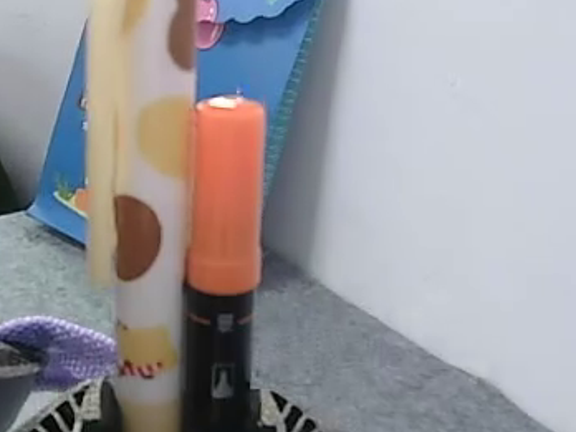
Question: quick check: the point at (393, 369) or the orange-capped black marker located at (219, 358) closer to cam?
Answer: the orange-capped black marker located at (219, 358)

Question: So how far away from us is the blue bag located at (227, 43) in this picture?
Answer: about 53.1 cm

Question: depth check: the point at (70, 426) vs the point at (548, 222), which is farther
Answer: the point at (548, 222)

